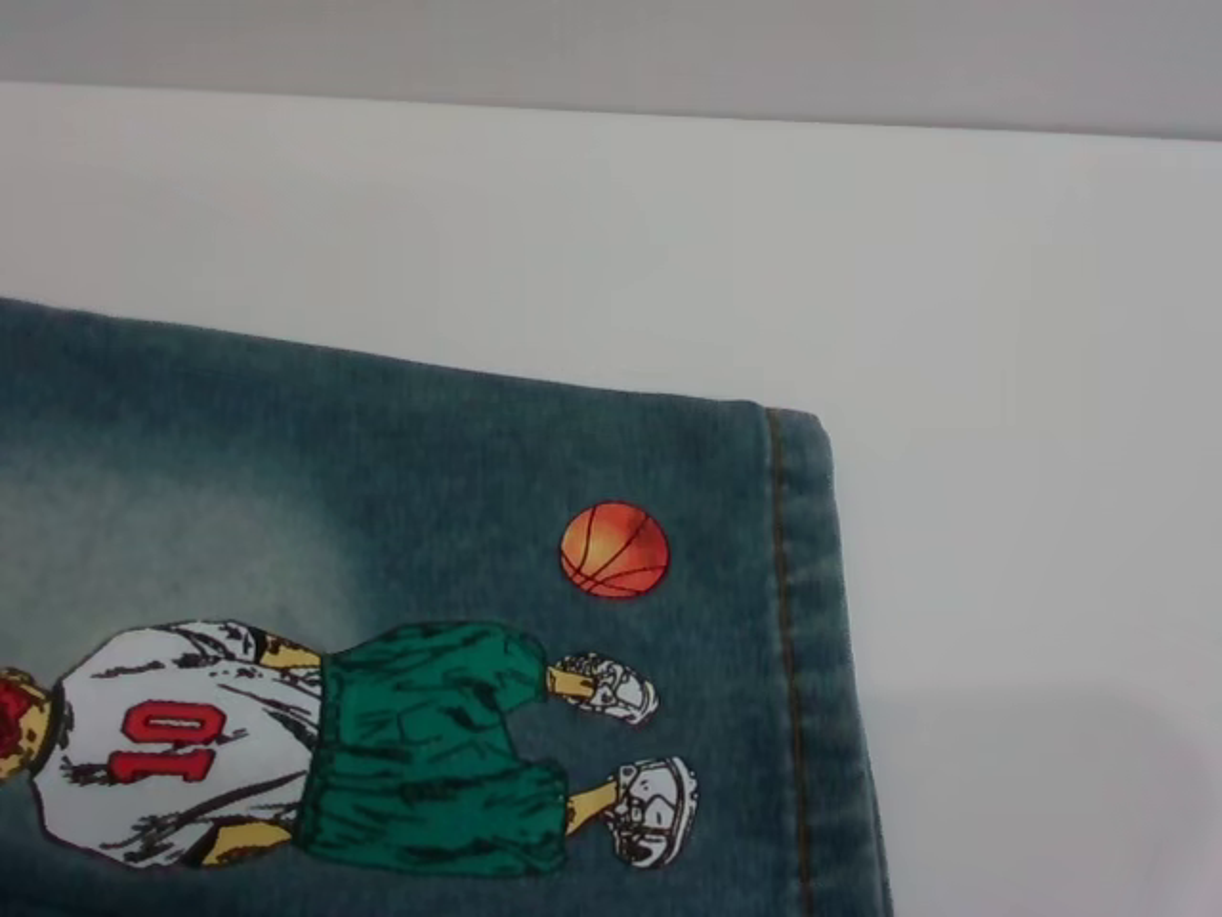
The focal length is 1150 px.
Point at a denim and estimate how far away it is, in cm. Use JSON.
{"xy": [325, 497], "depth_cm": 28.9}
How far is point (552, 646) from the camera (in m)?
0.271
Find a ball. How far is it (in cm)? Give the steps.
Position in the image: (613, 549)
Endpoints: (560, 551), (669, 551)
Span in the image = 669 - 560 = 109 px
Physical span ≈ 2.7 cm
Distance = focal length * physical span / span in the image = 1150 * 2.7 / 109 = 28.5 cm
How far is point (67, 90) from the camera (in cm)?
38.4
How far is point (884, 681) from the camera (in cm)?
27.6
